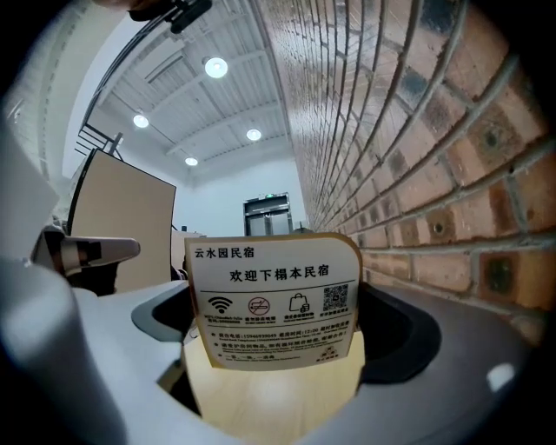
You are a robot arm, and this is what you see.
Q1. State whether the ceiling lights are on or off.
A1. They are on.

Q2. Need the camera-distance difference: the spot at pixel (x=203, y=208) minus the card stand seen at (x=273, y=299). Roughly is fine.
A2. 5.2 meters.

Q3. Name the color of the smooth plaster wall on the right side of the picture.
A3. It's a brick wall, not smooth plaster; reddish-brown.

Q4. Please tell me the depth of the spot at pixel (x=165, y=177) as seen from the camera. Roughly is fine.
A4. 4.2 meters.

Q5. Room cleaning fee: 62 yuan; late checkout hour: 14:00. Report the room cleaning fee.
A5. The room cleaning fee is 62 yuan.

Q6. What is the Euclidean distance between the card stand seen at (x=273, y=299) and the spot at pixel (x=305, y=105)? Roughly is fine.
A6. 1.1 meters.

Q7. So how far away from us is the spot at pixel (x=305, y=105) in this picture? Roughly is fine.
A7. 0.7 meters.

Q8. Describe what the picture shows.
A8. A gripper holds a white sign with Chinese text, icons and a QR code in a high-ceilinged room with a brick wall on the right.

